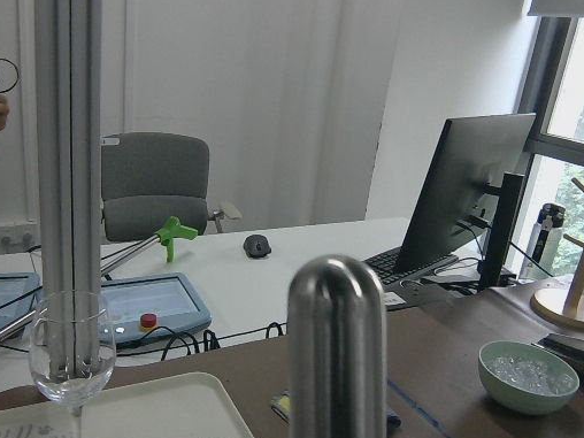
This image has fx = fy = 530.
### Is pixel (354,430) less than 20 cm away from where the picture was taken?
Yes.

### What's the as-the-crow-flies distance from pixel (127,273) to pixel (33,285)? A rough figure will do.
20 cm.

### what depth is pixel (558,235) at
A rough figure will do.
133 cm.

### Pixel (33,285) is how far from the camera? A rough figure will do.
109 cm.

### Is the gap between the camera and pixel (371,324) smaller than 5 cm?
No.

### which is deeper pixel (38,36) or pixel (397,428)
Pixel (397,428).

